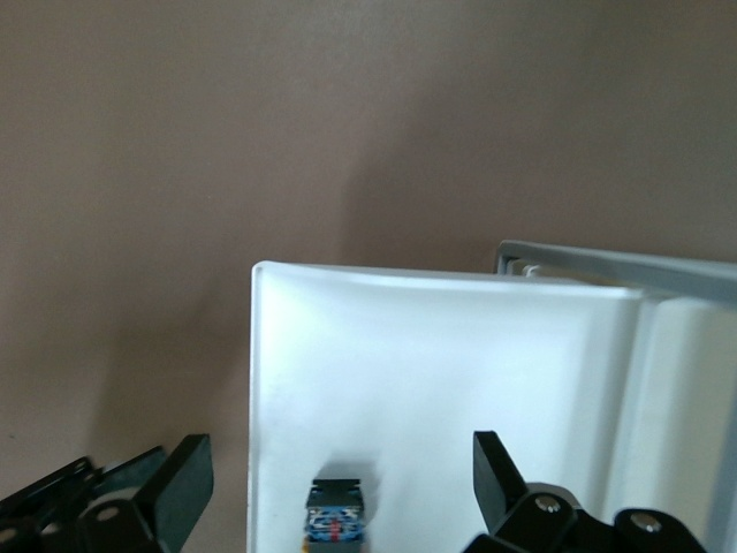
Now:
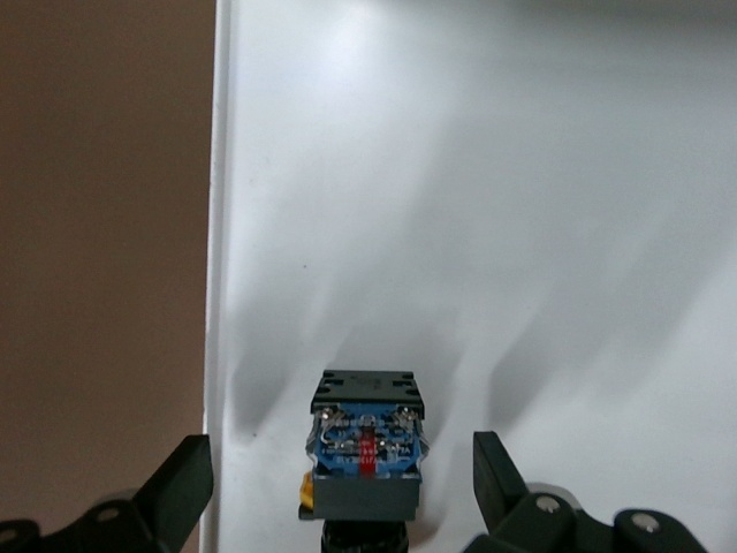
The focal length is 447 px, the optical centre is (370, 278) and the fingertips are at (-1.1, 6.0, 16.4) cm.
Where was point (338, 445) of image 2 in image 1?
[320, 527]
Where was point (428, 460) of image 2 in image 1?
[366, 532]
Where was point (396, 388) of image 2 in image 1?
[350, 493]
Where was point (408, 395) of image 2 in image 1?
[355, 498]
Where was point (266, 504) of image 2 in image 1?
out of view
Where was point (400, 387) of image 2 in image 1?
[352, 492]
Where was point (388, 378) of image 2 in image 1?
[346, 485]
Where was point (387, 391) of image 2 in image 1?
[345, 495]
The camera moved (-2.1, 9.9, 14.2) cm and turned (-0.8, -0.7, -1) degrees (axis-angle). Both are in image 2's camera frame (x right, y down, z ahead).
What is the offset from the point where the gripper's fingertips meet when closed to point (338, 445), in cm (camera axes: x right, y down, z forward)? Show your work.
In image 1: (320, 527)
Lens distortion: small
Without the rotation = (320, 527) rotated by (0.8, 0.7, 1) degrees = (322, 518)
Parallax in y = 518 − 445 = 73 px
Pixels from centre = 518 − 278 = 240 px
Depth = (focal length × move down − pixels from centre × move ahead) / parallax = (447 × 9.9 − 240 × 14.2) / 73 = (4425.3 − 3408) / 73 = 1017.3 / 73 = 13.9 cm
Right of the camera = (x − centre x) × depth / focal length = (338 − 370) × 13.9 / 447 = -1.0 cm
Down from the camera = (y − centre y) × depth / focal length = (445 − 278) × 13.9 / 447 = 5.2 cm
From the fingertips = (right, down, depth) − fingertips = (-1.0, 5.2, 13.9) − (-1.1, 6.0, 16.4) = (0.1, -0.8, -2.5) cm
Between the fingers? yes
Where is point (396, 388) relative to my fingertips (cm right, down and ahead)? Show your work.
In image 1: (350, 493)
Lens distortion: small
Without the rotation = (350, 493) rotated by (0.8, 0.7, 1) degrees = (352, 485)
Parallax in y = 485 − 388 = 97 px
Pixels from centre = 485 − 278 = 207 px
Depth = (focal length × move down − pixels from centre × move ahead) / parallax = (447 × 9.9 − 207 × 14.2) / 97 = (4425.3 − 2939.4) / 97 = 1485.9 / 97 = 15.3 cm
Right of the camera = (x − centre x) × depth / focal length = (396 − 370) × 15.3 / 447 = 0.9 cm
Down from the camera = (y − centre y) × depth / focal length = (388 − 278) × 15.3 / 447 = 3.8 cm
From the fingertips = (right, down, depth) − fingertips = (0.9, 3.8, 15.3) − (-1.1, 6.0, 16.4) = (2.0, -2.2, -1.1) cm
Between the fingers? no
